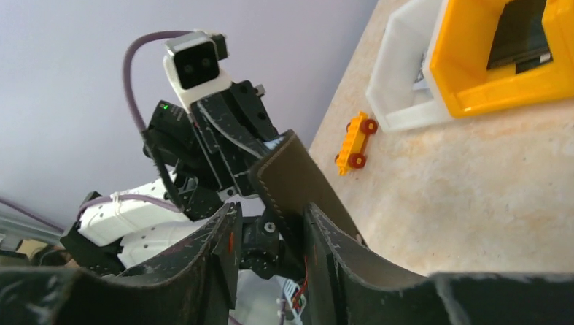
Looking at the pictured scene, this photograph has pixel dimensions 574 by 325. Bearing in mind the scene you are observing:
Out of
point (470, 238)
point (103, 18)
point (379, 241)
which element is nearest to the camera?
point (470, 238)

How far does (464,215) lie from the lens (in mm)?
338

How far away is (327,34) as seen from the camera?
31.48 inches

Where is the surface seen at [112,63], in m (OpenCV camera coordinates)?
(-0.389, -0.220, 0.690)

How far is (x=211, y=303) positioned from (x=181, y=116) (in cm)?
29.7

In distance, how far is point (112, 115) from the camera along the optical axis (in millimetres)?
711

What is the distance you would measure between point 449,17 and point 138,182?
27.76 inches

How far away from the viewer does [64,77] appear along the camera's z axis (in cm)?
67.2

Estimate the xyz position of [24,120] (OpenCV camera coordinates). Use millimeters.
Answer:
(-576, -93, 669)

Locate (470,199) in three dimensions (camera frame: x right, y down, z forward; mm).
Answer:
(196, 39, 339)

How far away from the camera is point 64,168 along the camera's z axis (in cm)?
70.9

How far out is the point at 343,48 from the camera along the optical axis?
816 mm

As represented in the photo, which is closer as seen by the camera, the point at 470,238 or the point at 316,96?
the point at 470,238

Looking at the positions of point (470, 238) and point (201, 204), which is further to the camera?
point (201, 204)

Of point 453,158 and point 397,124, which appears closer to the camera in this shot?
point 453,158

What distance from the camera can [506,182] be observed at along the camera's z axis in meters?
0.31

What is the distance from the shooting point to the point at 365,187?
0.52 meters

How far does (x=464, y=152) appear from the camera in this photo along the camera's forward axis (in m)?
0.37

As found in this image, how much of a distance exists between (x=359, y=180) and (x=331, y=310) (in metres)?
0.48

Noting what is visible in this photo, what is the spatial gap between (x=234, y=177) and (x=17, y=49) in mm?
674

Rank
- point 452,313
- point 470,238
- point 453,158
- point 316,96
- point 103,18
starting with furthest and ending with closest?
point 316,96 → point 103,18 → point 453,158 → point 470,238 → point 452,313

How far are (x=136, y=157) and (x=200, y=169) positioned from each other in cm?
44.7

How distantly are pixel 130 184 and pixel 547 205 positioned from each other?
2.526ft
